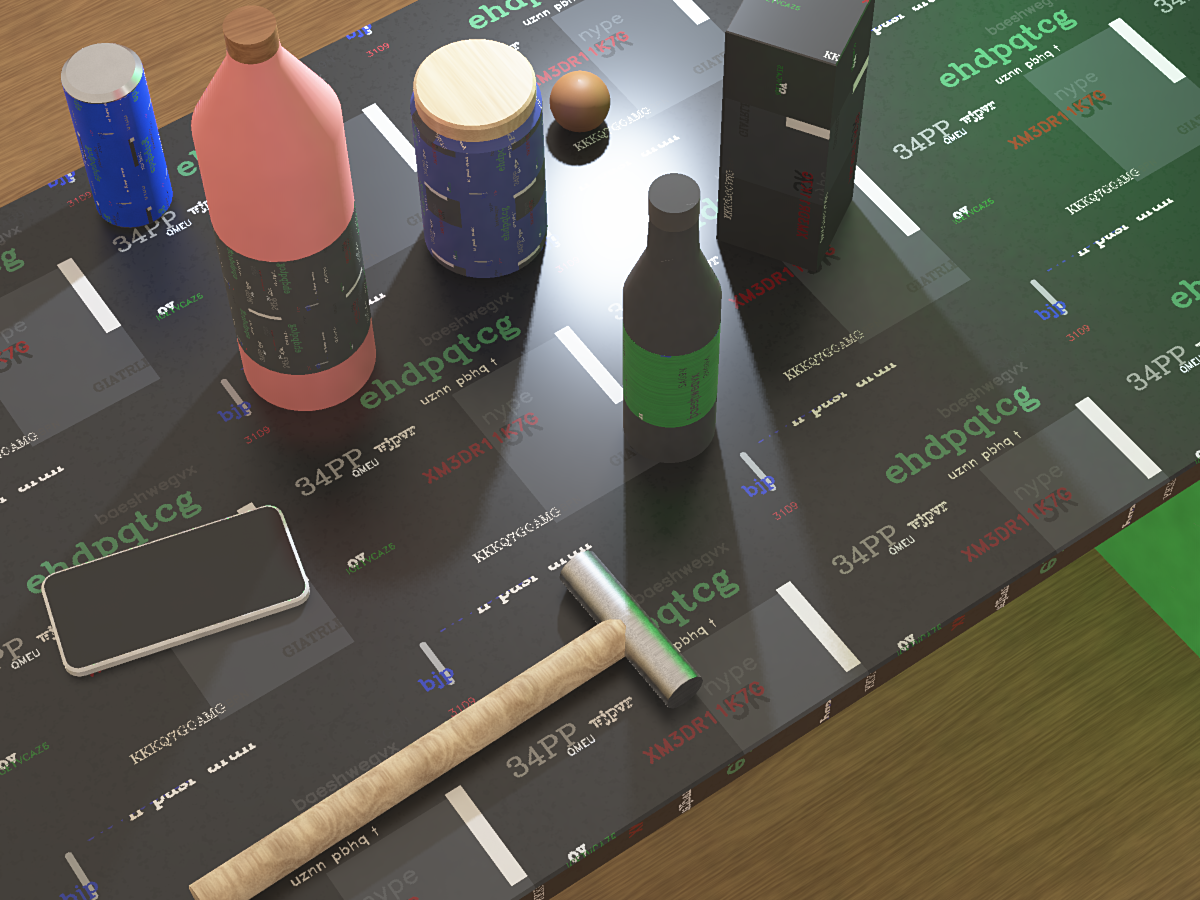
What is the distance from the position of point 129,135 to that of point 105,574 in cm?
29.8

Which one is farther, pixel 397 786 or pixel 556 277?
pixel 556 277

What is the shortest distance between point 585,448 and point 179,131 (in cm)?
39.8

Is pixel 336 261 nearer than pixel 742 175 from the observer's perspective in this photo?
Yes

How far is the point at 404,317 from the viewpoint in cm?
165.0

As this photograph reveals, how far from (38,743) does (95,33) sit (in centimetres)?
155.7

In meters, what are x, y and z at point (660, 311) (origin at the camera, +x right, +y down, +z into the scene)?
(0.036, -0.082, 1.460)

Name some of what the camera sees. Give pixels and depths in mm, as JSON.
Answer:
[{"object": "bottle", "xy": [671, 331], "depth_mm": 1467}, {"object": "jar", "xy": [480, 158], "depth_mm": 1561}]

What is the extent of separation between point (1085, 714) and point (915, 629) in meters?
0.888

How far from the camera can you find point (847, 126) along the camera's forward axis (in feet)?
5.244

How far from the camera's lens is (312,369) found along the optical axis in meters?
1.572

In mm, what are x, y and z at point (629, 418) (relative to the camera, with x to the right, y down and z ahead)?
(19, -20, 1566)

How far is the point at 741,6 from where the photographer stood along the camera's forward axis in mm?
1529

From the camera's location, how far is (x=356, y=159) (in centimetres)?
172.9

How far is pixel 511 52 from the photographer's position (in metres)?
1.578

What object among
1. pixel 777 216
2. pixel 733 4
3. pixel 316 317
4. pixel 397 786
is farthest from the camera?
pixel 733 4

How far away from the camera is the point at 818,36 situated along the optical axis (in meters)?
1.514

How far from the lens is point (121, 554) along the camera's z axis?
5.043 feet
